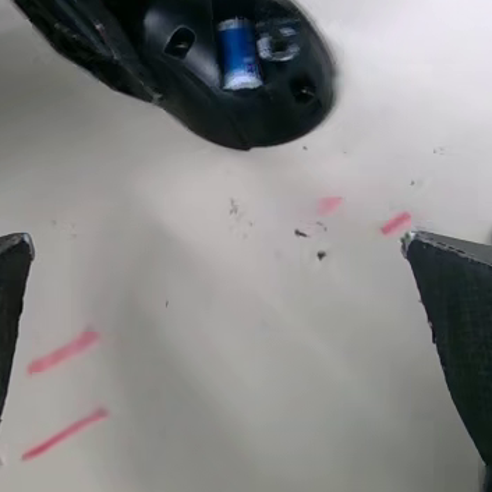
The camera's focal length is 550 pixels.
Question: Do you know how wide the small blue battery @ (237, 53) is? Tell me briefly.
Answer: 0.012 metres

